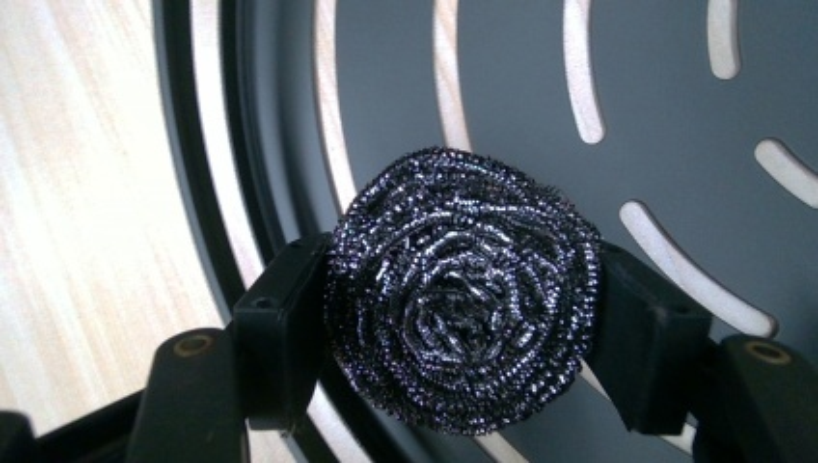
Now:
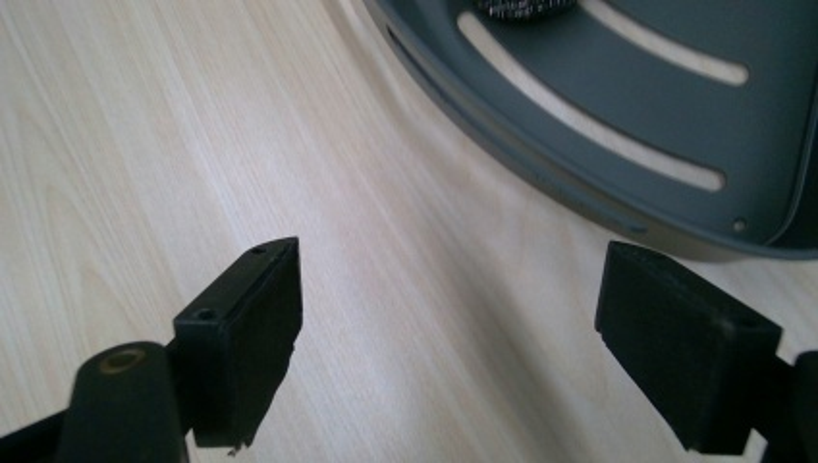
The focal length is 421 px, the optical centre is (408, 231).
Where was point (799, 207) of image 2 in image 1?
out of view
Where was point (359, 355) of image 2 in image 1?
out of view
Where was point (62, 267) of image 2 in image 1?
out of view
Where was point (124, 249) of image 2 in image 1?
out of view
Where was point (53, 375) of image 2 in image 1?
out of view
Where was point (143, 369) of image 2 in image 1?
on the gripper
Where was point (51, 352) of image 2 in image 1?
out of view
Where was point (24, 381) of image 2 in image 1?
out of view
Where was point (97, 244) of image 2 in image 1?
out of view
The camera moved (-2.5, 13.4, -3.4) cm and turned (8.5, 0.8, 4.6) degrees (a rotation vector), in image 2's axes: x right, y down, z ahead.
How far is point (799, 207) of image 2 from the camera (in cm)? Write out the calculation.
Match in image 1: out of view, so can't triangulate
Depth by eye ≈ 14.6 cm
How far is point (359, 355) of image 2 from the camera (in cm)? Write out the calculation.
Match in image 1: out of view, so can't triangulate
Depth by eye ≈ 16.6 cm
